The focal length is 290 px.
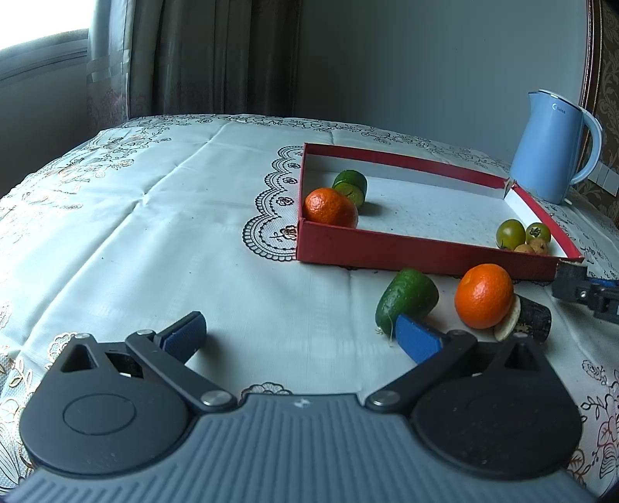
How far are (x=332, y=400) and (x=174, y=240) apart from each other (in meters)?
0.19

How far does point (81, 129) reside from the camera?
577mm

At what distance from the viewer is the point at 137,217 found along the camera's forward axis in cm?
23.0

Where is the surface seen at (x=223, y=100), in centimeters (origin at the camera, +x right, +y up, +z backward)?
(-26.3, 48.6, -84.8)

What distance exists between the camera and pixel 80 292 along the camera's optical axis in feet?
0.49

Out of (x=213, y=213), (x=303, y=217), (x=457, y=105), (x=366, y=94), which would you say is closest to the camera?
(x=303, y=217)

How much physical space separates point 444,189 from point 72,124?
2.904ft

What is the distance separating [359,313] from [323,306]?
0.02 m

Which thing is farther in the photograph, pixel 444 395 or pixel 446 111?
pixel 446 111

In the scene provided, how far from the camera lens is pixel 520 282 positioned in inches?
8.34

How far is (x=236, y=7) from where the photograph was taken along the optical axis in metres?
0.68

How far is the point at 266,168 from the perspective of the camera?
342 millimetres

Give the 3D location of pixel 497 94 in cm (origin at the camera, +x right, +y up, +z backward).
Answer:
(78.4, 61.3, -84.6)

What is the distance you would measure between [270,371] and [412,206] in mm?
233

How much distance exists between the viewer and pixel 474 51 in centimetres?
80.3

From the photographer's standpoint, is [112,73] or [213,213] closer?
[213,213]

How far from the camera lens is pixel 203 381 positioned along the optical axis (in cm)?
6.8

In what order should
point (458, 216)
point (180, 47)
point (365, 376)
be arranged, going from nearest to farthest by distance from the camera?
1. point (365, 376)
2. point (458, 216)
3. point (180, 47)

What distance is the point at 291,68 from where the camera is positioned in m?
1.13

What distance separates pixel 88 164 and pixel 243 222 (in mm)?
299

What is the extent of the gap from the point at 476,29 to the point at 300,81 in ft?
2.73

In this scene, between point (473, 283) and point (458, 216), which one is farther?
point (458, 216)

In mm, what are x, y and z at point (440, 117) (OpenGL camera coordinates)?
(573, 538, -1023)
